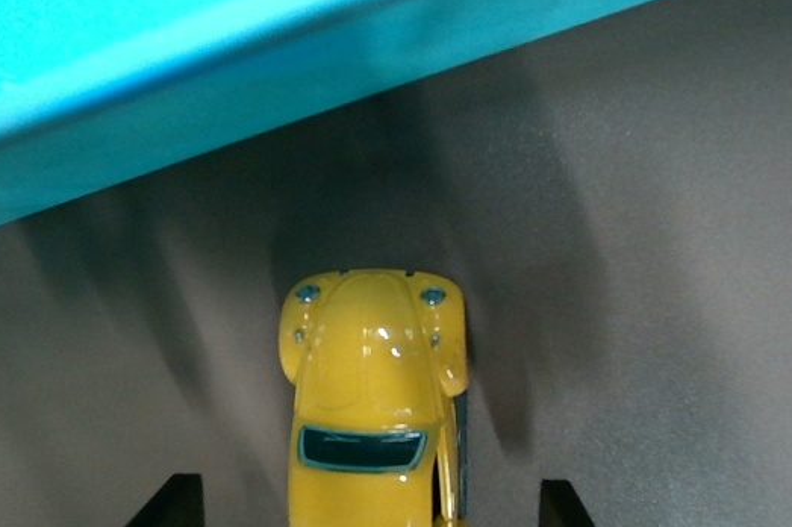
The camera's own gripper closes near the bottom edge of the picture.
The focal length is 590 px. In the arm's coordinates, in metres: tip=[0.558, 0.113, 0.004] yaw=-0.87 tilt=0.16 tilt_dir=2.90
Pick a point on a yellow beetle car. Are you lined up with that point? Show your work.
Yellow beetle car: at (370, 450)
Where the gripper would land: (372, 513)
Offset right in the picture ≈ 0.004 m
Offset up in the picture ≈ 0.029 m
Picture right, in the arm's axes = (cos(yaw), sin(yaw)) = (cos(-0.87), sin(-0.87)) = (0.645, -0.764)
Picture up, in the arm's axes = (-sin(yaw), cos(yaw)) = (0.764, 0.645)
Move = offset right · picture right + offset up · picture up = 0.004 · (0.645, -0.764) + 0.029 · (0.764, 0.645) = (0.025, 0.016) m
Goal = tip + move = (0.558, 0.113) + (0.025, 0.016) = (0.583, 0.129) m
Length of the move = √(0.025² + 0.016²) = 0.030 m
Lined up (within 0.02 m)? 0.030 ≥ 0.02, so no
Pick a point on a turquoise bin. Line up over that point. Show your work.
Turquoise bin: at (147, 56)
Where the gripper would land: (372, 513)
Offset right in the picture ≈ -0.014 m
Offset up in the picture ≈ 0.109 m
Picture right, in the arm's axes = (cos(yaw), sin(yaw)) = (cos(-0.87), sin(-0.87)) = (0.645, -0.764)
Picture up, in the arm's axes = (-sin(yaw), cos(yaw)) = (0.764, 0.645)
Move = offset right · picture right + offset up · picture up = -0.014 · (0.645, -0.764) + 0.109 · (0.764, 0.645) = (0.074, 0.081) m
Goal = tip + move = (0.558, 0.113) + (0.074, 0.081) = (0.632, 0.194) m
Length of the move = √(0.074² + 0.081²) = 0.110 m
Lined up already (within 0.02 m)? 0.110 ≥ 0.02, so no
